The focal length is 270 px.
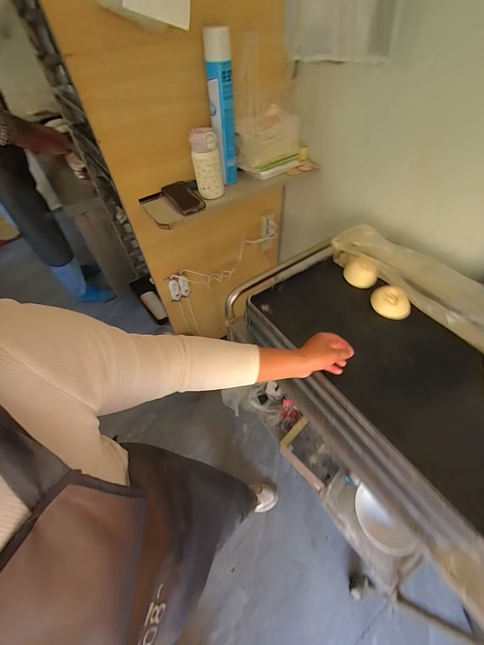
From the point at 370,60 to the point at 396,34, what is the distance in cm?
6.4

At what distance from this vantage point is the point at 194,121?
72.3 cm

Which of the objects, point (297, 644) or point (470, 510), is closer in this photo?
point (470, 510)

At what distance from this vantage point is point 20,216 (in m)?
1.284

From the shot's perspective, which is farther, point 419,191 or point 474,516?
point 419,191

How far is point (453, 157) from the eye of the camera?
939 millimetres

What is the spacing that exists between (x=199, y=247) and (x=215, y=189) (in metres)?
0.258

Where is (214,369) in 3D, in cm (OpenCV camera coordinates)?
(-4.2, 7.3, 41.7)

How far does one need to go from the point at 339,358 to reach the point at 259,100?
735mm

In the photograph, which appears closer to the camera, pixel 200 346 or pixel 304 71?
pixel 200 346

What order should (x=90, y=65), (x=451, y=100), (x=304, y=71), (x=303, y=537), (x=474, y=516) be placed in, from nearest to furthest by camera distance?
(x=474, y=516) < (x=90, y=65) < (x=304, y=71) < (x=451, y=100) < (x=303, y=537)

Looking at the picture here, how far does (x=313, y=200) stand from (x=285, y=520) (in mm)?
1294

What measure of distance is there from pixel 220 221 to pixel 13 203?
101.9 centimetres

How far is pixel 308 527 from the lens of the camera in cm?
103.4

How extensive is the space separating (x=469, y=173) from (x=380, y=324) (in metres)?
0.772

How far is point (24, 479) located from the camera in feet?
0.502

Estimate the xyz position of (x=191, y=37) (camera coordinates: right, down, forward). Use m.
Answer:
(-0.104, -0.584, 0.553)

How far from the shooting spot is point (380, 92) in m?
0.779

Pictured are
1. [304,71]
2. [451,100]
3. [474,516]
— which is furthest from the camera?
[451,100]

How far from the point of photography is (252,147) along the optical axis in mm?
781

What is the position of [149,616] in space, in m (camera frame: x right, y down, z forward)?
(-0.092, 0.293, 0.269)

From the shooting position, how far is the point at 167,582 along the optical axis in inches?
12.19

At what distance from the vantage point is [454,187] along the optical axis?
0.996m
